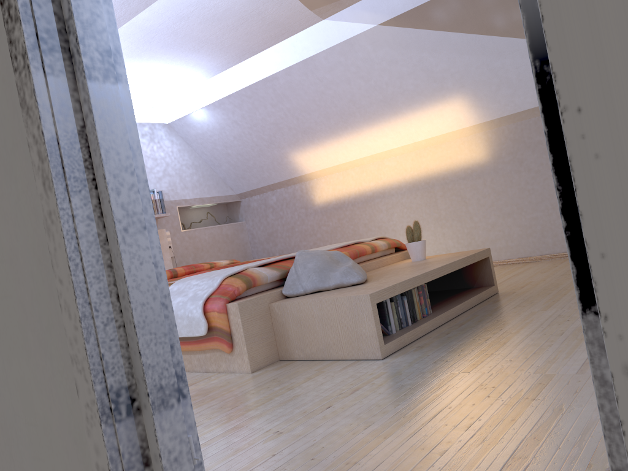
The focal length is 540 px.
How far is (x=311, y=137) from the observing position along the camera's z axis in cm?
573

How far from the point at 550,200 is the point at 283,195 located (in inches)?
120

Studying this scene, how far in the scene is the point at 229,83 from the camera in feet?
18.1

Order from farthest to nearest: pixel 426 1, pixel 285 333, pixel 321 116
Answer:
pixel 321 116 > pixel 426 1 > pixel 285 333

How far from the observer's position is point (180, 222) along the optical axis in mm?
6239

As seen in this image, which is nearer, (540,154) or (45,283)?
(45,283)

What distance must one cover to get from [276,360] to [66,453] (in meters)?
1.42

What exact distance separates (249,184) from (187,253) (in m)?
1.16

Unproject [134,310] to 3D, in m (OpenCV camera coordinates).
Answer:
(-0.35, 0.15, 1.07)

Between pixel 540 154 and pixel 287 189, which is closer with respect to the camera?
pixel 540 154

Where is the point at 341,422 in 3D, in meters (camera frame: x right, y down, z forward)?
(0.09, 0.61, 1.77)

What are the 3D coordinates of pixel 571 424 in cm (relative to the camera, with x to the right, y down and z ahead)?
(68, 50, 143)

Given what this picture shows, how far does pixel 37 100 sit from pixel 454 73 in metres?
4.11

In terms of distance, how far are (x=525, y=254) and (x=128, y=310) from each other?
14.5ft

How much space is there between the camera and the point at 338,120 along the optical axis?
5.43m

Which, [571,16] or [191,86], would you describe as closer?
[571,16]

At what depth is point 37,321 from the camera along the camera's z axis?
60.3 inches

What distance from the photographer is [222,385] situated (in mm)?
2582

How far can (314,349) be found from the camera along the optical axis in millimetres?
2714

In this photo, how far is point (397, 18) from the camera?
14.3ft

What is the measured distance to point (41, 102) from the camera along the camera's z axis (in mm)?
1032

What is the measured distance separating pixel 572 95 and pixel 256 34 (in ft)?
14.8

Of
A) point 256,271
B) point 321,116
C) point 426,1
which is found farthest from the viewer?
point 321,116
